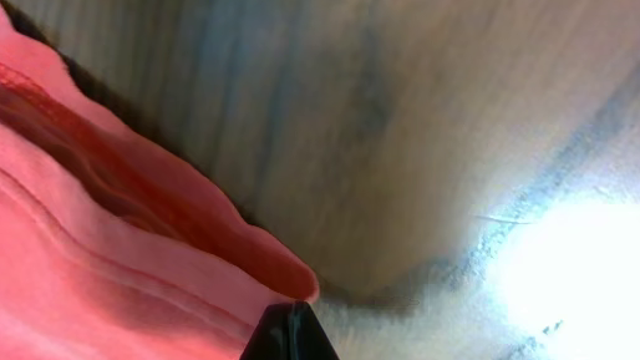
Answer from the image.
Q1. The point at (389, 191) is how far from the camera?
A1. 3.9 in.

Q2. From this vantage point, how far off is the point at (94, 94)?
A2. 4.3 in.

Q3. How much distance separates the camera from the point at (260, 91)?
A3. 3.9 in.

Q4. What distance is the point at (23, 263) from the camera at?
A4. 4.1 in.

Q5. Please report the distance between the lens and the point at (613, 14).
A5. 3.3 in.

